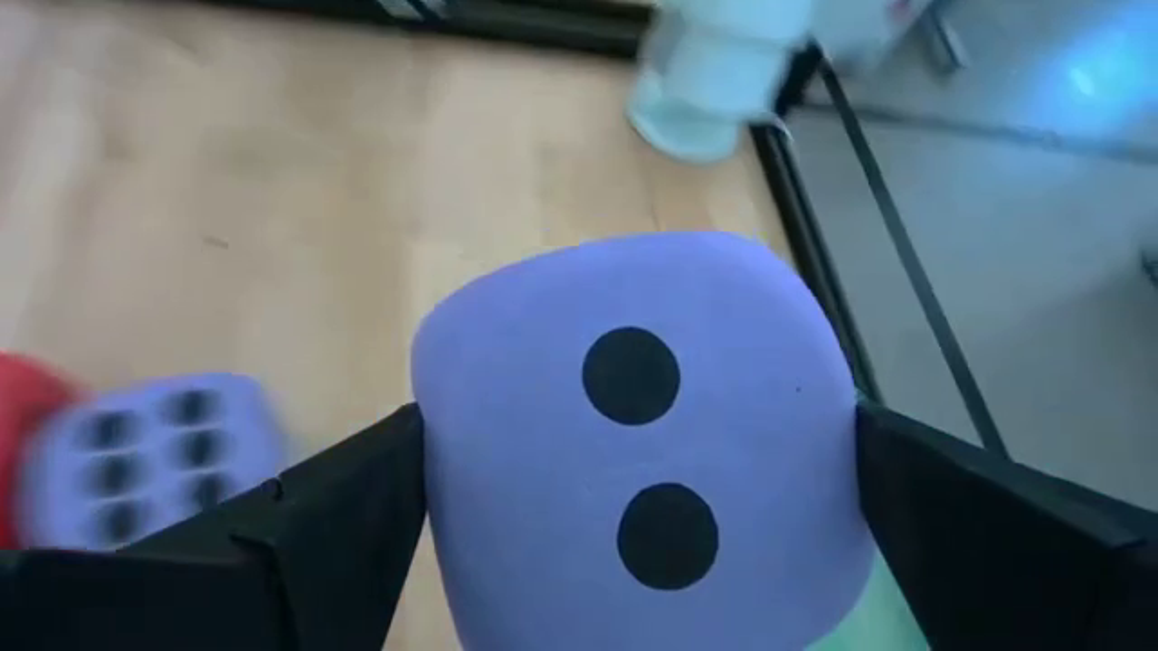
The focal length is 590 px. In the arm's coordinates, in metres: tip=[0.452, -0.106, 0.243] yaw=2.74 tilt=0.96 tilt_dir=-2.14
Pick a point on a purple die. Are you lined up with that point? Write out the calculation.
Purple die: at (635, 454)
Spot straight below the gripper: (640, 430)
Gap right in the image: about -0.005 m
Gap up in the image: about -0.009 m
Image right, in the arm's axes = (cos(yaw), sin(yaw)) = (cos(2.74), sin(2.74)) = (-0.920, 0.391)
Image up, in the arm's axes = (-sin(yaw), cos(yaw)) = (-0.391, -0.920)
Move = gap right * image right + gap up * image up = -0.005 * (-0.920, 0.391) + (-0.009) * (-0.391, -0.920) = (0.008, 0.006) m
Target = tip + move = (0.452, -0.106) + (0.008, 0.006) = (0.460, -0.100) m
Distance to move = sqrt(0.008^2 + 0.006^2) = 0.010 m
Lined up (within 0.02 m)? 0.010 < 0.02, so yes
